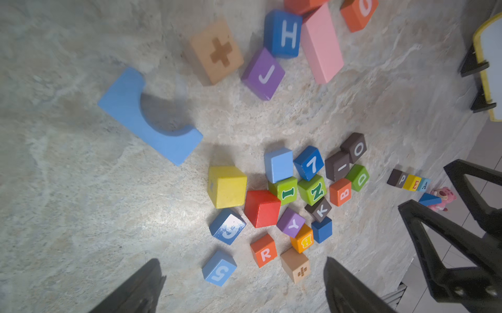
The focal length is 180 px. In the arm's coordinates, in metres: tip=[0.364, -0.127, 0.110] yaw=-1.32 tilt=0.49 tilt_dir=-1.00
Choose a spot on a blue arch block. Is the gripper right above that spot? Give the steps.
Blue arch block: at (175, 145)
Spot straight below the gripper: (200, 189)
Error right in the image ≈ -0.021 m
Error up in the image ≈ 0.052 m
Image right, in the arm's axes = (cos(yaw), sin(yaw)) = (cos(-1.32), sin(-1.32)) = (0.248, -0.969)
Image up, in the arm's axes = (-sin(yaw), cos(yaw)) = (0.969, 0.248)
Move = error right × image right + error up × image up = -0.021 × (0.248, -0.969) + 0.052 × (0.969, 0.248) = (0.045, 0.033) m
Goal = tip + move = (0.364, -0.127) + (0.045, 0.033) = (0.409, -0.094) m
Distance to move = √(0.045² + 0.033²) = 0.056 m
Lined up (within 0.02 m)? 0.056 ≥ 0.02, so no
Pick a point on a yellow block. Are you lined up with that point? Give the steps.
Yellow block: at (412, 183)
Spot straight below the gripper: (200, 189)
Error right in the image ≈ 0.403 m
Error up in the image ≈ -0.064 m (measured parallel to the ground, though from here the point appears above the landing spot)
Image right, in the arm's axes = (cos(yaw), sin(yaw)) = (cos(-1.32), sin(-1.32)) = (0.248, -0.969)
Image up, in the arm's axes = (-sin(yaw), cos(yaw)) = (0.969, 0.248)
Move = error right × image right + error up × image up = 0.403 × (0.248, -0.969) + (-0.064) × (0.969, 0.248) = (0.038, -0.406) m
Goal = tip + move = (0.364, -0.127) + (0.038, -0.406) = (0.402, -0.533) m
Distance to move = √(0.038² + (-0.406)²) = 0.408 m
Lined up (within 0.02 m)? 0.408 ≥ 0.02, so no
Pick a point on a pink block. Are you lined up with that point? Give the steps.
Pink block: at (319, 40)
Spot straight below the gripper: (200, 189)
Error right in the image ≈ 0.119 m
Error up in the image ≈ 0.130 m
Image right, in the arm's axes = (cos(yaw), sin(yaw)) = (cos(-1.32), sin(-1.32)) = (0.248, -0.969)
Image up, in the arm's axes = (-sin(yaw), cos(yaw)) = (0.969, 0.248)
Move = error right × image right + error up × image up = 0.119 × (0.248, -0.969) + 0.130 × (0.969, 0.248) = (0.155, -0.083) m
Goal = tip + move = (0.364, -0.127) + (0.155, -0.083) = (0.519, -0.210) m
Distance to move = √(0.155² + (-0.083)²) = 0.176 m
Lined up (within 0.02 m)? 0.176 ≥ 0.02, so no
